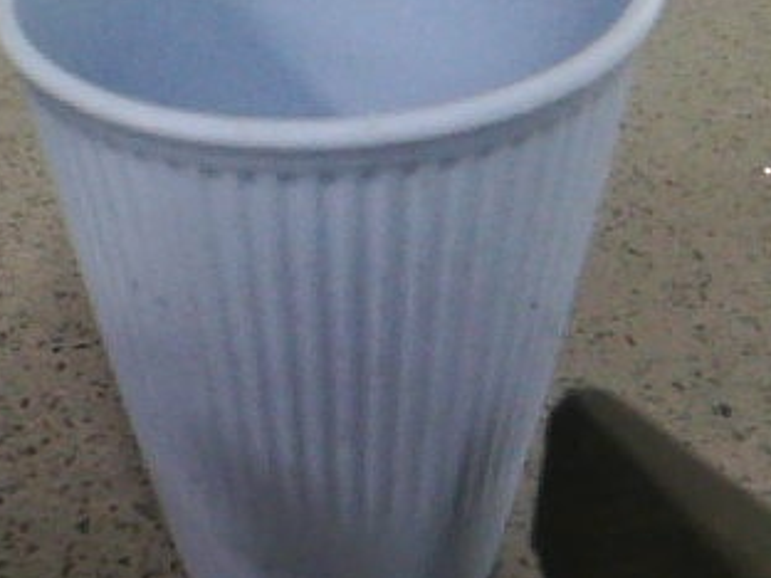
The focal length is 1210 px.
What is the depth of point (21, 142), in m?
0.323
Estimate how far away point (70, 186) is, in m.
0.147
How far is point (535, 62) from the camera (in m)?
0.174
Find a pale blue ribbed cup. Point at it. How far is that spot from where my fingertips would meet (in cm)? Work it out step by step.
Where the fingertips would meet: pixel (213, 480), depth ~ 11.7 cm
Pale blue ribbed cup: pixel (327, 72), depth ~ 20.0 cm
Forward = object depth - fingertip depth = 20.0 - 11.7 = 8.3 cm
Right of the fingertips ~ 1.9 cm
Down from the fingertips ~ -4.5 cm
Total distance = sqrt(forward**2 + right**2 + down**2) = sqrt(8.3**2 + 1.9**2 + (-4.5)**2) = 9.6 cm
